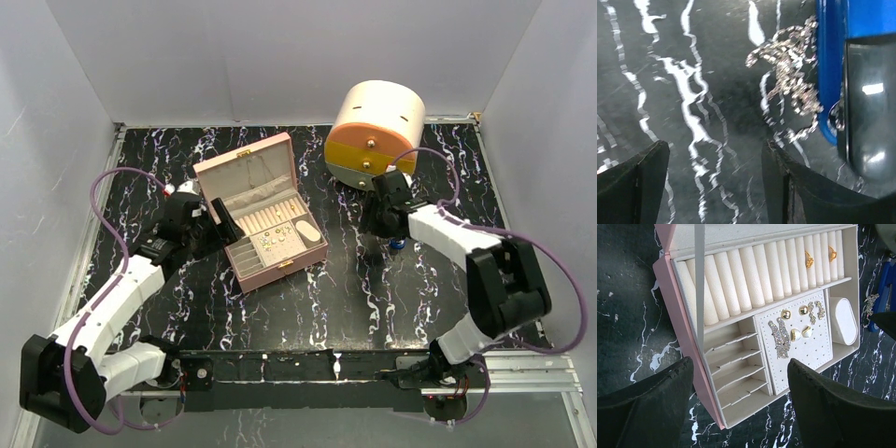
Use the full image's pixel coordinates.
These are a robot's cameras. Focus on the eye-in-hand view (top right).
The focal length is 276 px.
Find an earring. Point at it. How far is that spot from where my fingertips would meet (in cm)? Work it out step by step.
Where the fingertips would meet: pixel (712, 147), depth ≈ 14.9 cm
Earring: pixel (788, 71), depth ≈ 16.9 cm
Forward = object depth − fingertip depth = 16.9 − 14.9 = 2.0 cm
Right of the fingertips ≈ 4.5 cm
Down from the fingertips ≈ -4.4 cm
Distance = √(forward² + right² + down²) = √(2.0² + 4.5² + (-4.4)²) = 6.6 cm
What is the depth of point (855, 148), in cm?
11.5
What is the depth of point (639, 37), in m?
0.183
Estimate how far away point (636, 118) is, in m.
0.204
